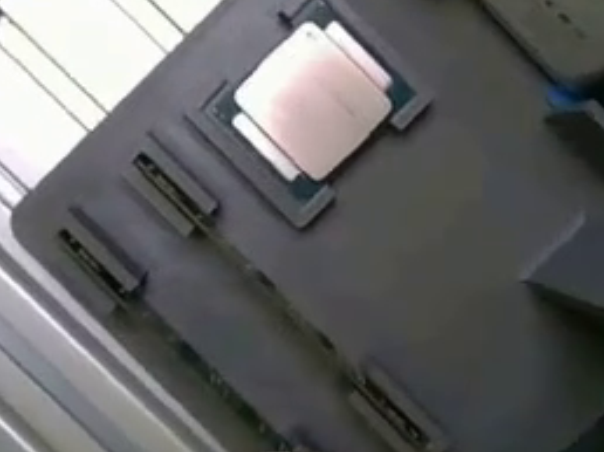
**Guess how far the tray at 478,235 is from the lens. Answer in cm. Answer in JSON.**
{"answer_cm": 32.8}

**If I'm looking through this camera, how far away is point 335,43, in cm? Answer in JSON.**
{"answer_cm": 30.8}

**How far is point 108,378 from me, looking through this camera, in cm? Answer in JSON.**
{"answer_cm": 32.9}

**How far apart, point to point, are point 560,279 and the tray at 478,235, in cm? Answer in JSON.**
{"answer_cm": 3.4}

